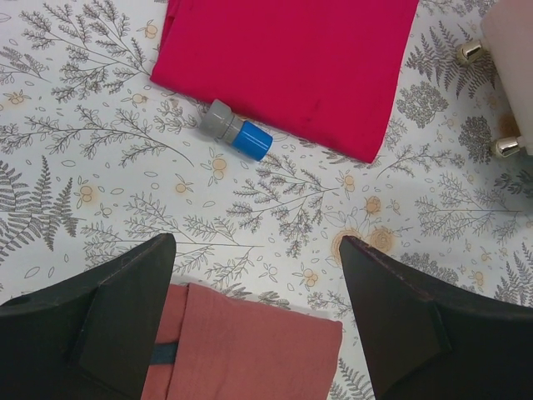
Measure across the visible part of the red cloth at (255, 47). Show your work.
Actual size: about 24.8 cm
Edges: (165, 25), (397, 82)
Size in pixels = sqrt((397 - 165)^2 + (82 - 25)^2) = 239 px
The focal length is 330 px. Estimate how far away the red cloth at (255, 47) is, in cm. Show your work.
Depth = focal length * actual size / size in pixels = 330 * 24.8 / 239 = 34.2 cm
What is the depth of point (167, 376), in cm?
26.0
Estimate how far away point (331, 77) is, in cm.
33.4
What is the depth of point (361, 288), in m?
0.12
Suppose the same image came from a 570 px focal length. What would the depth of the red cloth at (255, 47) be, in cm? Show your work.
Depth = focal length * actual size / size in pixels = 570 * 24.8 / 239 = 59.1 cm
